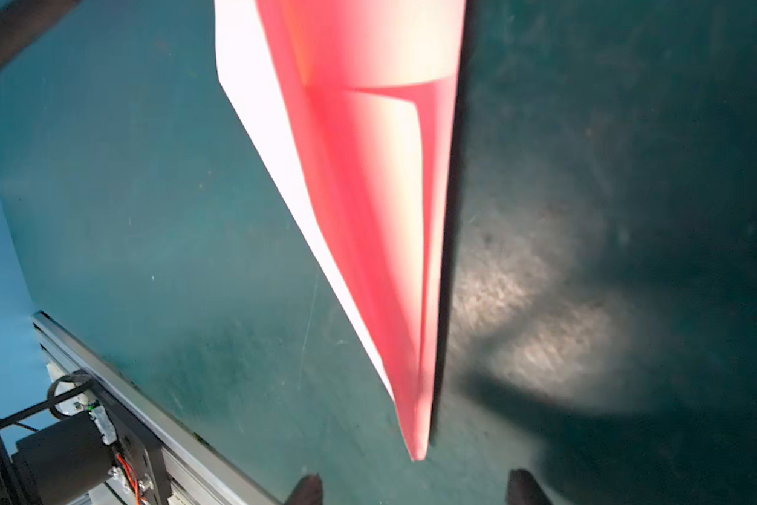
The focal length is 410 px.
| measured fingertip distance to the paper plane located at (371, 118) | 0.086 m |
